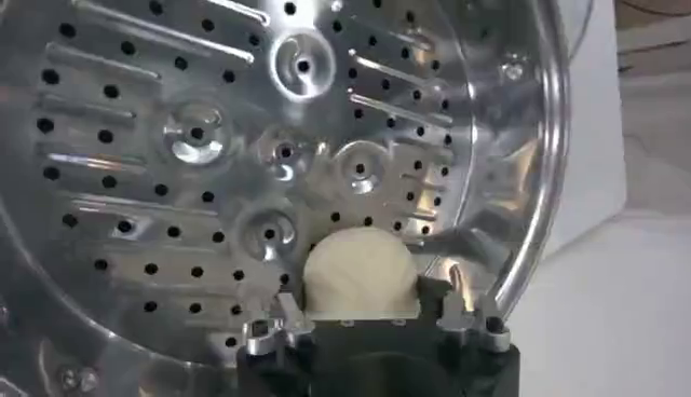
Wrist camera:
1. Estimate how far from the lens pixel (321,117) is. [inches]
8.5 inches
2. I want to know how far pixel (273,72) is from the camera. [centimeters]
20.3 centimeters
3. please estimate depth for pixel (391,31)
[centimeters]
22.5 centimeters
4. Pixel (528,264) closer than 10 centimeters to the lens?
No
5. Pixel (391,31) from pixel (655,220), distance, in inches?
22.2 inches
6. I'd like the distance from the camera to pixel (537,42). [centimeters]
20.0 centimeters
